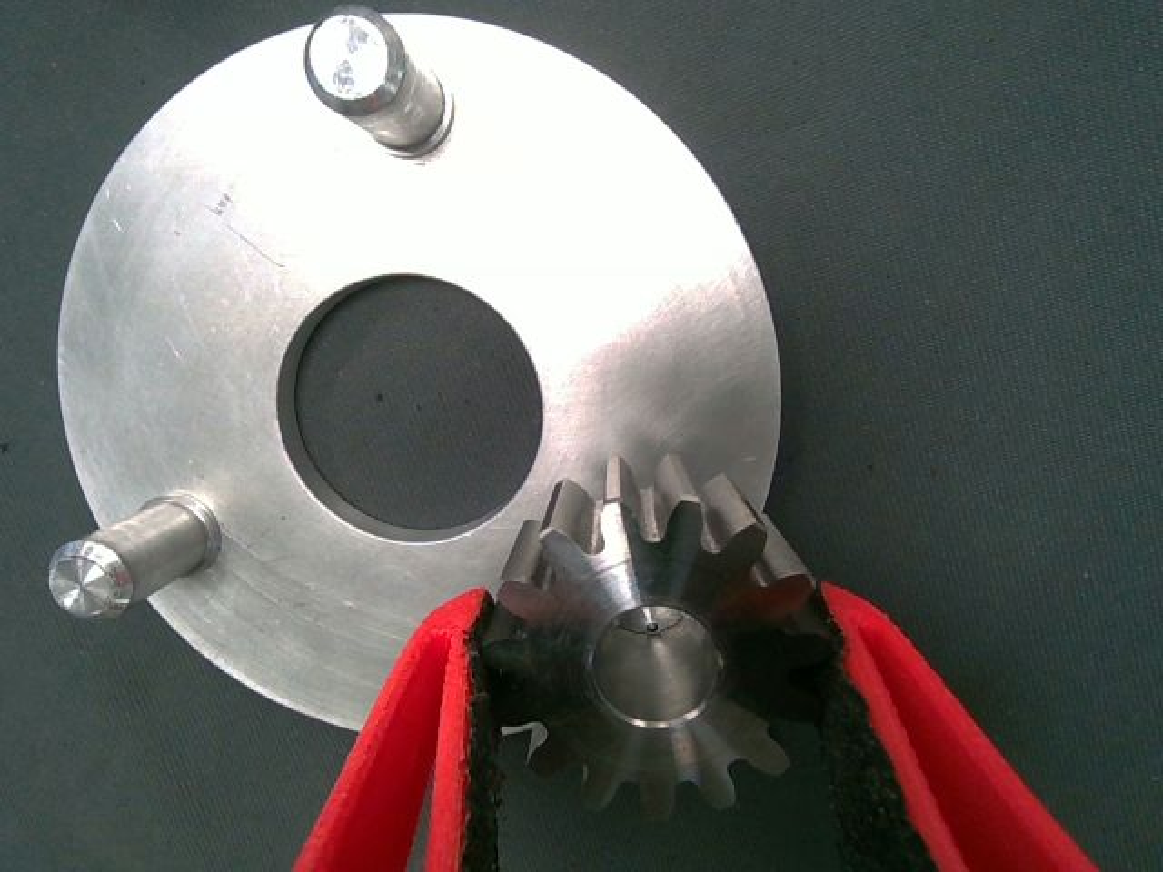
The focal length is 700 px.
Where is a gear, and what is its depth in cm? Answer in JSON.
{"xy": [636, 594], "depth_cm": 8.0}
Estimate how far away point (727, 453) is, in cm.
12.6
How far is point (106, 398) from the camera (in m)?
0.130
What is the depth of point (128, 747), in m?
0.154
